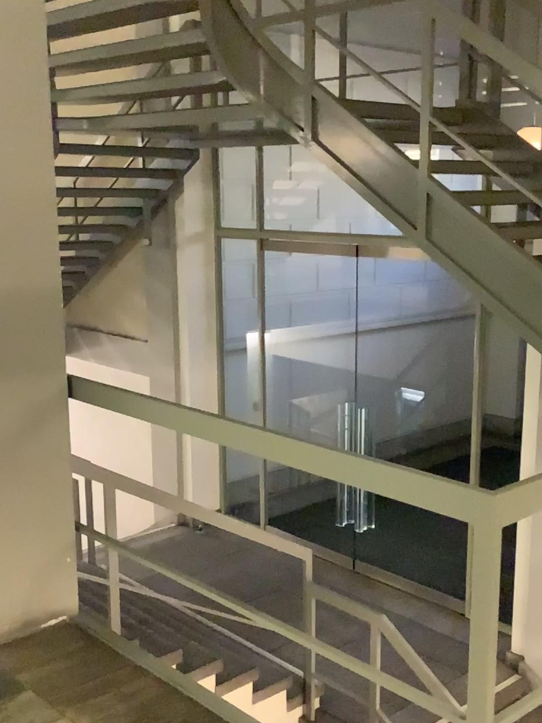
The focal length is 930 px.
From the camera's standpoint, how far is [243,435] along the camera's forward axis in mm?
2629

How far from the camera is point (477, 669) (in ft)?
6.74

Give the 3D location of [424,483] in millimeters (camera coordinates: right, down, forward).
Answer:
(352, 281, 2119)

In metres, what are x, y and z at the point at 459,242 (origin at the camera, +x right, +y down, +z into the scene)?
(0.92, -0.58, 4.53)

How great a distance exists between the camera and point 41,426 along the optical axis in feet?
10.6

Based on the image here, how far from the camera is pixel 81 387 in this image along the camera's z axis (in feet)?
10.7

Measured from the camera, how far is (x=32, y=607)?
10.9ft

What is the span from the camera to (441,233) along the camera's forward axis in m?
4.64

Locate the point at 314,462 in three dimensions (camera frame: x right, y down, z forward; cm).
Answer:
(11, 25, 234)

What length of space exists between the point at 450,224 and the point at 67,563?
244 centimetres

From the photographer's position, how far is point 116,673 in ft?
9.87

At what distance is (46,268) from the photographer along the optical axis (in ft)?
10.4

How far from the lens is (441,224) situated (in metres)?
4.63
